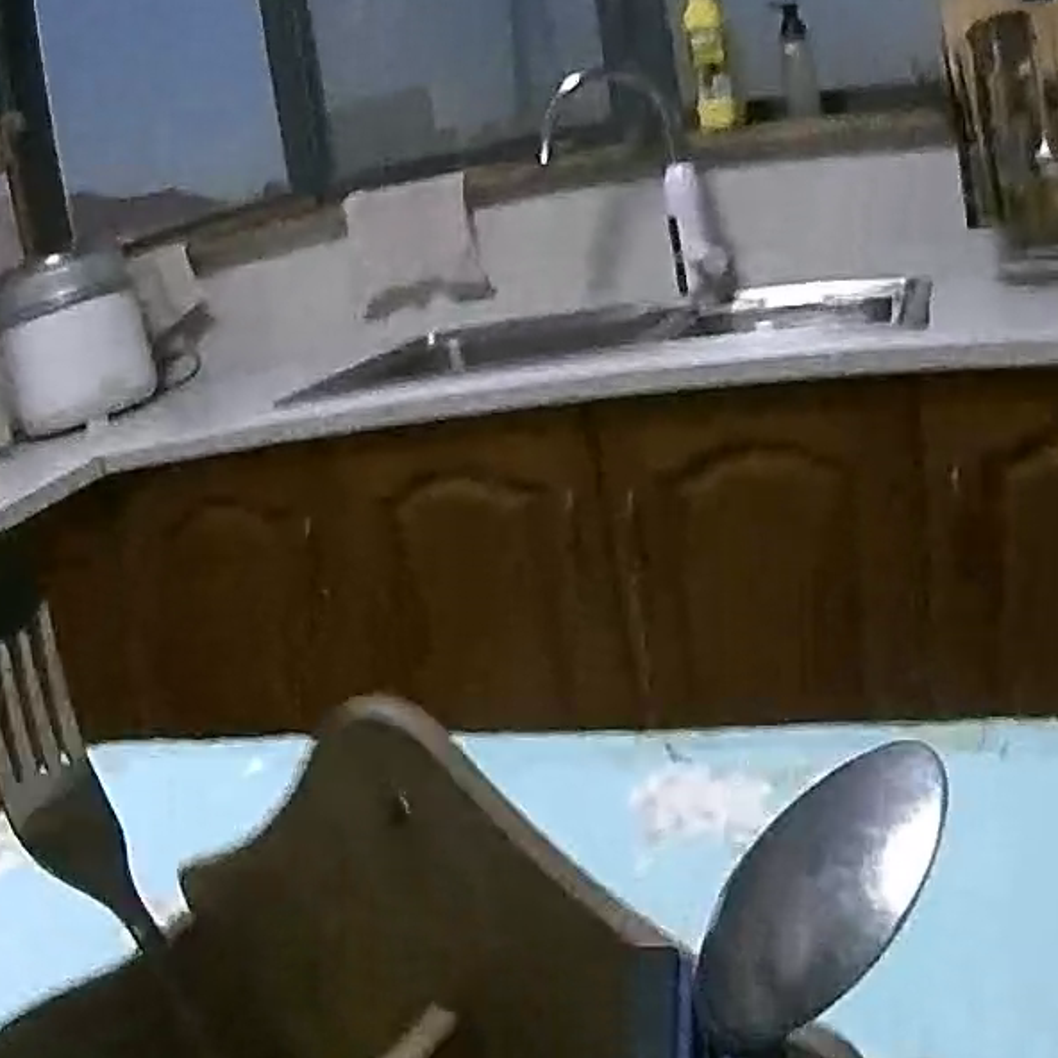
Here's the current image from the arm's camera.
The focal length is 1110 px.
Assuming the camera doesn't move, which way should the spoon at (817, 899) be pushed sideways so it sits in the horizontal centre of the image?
left
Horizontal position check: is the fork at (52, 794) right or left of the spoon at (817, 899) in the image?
left
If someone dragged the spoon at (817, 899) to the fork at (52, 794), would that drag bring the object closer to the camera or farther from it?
farther
